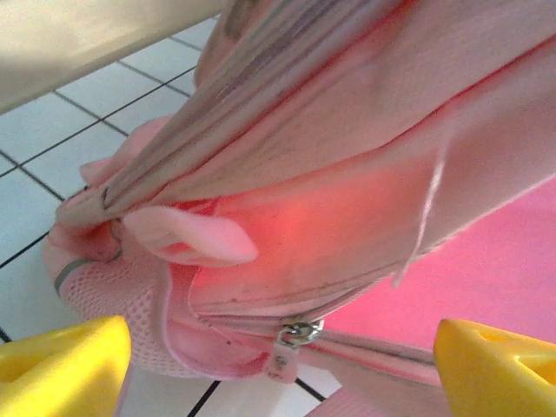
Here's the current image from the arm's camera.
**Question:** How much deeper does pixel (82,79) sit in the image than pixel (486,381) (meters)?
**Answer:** 0.383m.

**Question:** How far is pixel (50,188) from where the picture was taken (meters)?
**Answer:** 0.333m.

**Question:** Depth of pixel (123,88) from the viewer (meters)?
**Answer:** 0.447m.

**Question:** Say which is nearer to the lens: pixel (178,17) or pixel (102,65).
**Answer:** Pixel (102,65).

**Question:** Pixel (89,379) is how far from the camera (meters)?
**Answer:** 0.076m.

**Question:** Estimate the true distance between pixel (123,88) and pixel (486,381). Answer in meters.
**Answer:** 0.489m.

